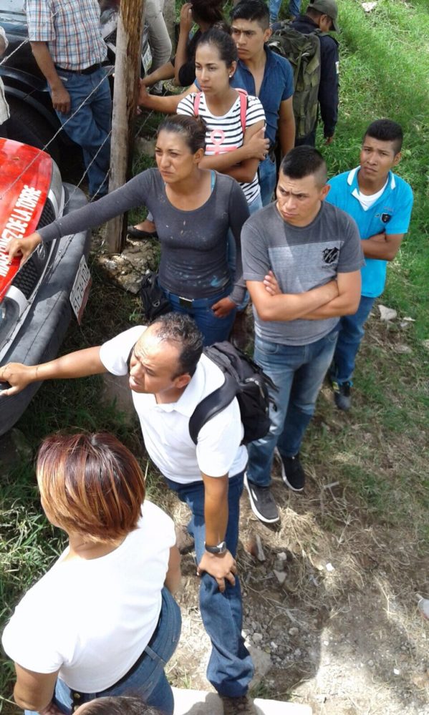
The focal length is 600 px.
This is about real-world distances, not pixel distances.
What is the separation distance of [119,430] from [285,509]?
3.52ft

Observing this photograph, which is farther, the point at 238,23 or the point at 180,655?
the point at 238,23

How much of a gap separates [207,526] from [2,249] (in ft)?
5.44

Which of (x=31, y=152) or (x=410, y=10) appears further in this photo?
(x=410, y=10)

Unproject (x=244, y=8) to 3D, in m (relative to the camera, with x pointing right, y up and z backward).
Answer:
(0.17, 2.03, -3.51)

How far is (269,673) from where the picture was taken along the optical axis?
2.86 m

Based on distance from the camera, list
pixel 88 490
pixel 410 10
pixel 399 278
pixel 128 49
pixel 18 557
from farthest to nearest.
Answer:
1. pixel 410 10
2. pixel 399 278
3. pixel 128 49
4. pixel 18 557
5. pixel 88 490

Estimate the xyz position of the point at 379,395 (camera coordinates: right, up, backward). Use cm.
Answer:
(117, -27, -429)

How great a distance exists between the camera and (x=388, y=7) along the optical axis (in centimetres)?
889

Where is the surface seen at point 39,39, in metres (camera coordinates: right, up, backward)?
(-1.12, 2.04, -3.86)

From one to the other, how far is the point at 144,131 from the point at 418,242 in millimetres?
2750

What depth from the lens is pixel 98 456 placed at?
1606 millimetres

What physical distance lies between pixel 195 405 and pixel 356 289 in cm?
107

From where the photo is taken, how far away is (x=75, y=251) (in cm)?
339

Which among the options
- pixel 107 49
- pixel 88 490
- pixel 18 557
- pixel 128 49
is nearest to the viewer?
pixel 88 490

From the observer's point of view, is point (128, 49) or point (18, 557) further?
point (128, 49)

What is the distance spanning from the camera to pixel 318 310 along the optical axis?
9.04 feet

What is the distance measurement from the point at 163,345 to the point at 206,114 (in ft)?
5.72

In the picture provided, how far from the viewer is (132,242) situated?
14.4ft

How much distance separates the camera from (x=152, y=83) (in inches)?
171

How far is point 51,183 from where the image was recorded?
3500 mm

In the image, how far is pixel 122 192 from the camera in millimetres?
2869

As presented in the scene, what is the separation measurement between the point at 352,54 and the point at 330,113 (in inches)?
139
